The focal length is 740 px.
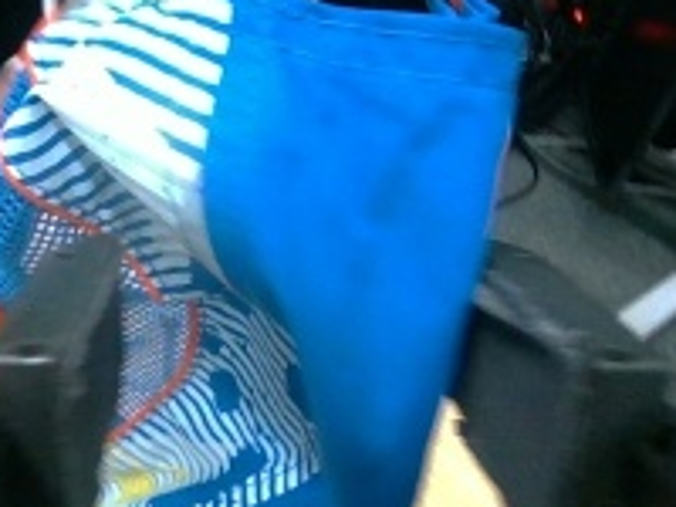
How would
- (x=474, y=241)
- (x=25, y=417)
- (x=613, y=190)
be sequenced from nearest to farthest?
(x=25, y=417) < (x=474, y=241) < (x=613, y=190)

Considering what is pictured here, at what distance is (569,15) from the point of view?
6.571ft

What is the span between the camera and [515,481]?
0.282ft

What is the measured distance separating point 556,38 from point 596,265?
2.071 feet

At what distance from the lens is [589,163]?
207.3cm

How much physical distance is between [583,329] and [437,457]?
1.542 feet

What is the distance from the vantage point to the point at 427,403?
0.304 feet

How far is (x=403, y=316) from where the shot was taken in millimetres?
91

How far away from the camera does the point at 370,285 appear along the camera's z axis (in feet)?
0.33

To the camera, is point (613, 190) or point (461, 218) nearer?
point (461, 218)

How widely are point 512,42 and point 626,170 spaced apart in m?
1.95

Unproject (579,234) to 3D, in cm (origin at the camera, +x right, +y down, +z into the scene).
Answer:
(55.5, -4.3, 184.7)

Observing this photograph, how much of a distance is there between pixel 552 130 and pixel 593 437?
222.7 centimetres

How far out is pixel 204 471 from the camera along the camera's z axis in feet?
0.50

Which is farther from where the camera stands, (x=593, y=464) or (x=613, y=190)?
(x=613, y=190)

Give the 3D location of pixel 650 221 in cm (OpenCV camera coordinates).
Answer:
(74.2, -7.8, 193.2)

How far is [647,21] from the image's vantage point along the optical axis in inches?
73.69
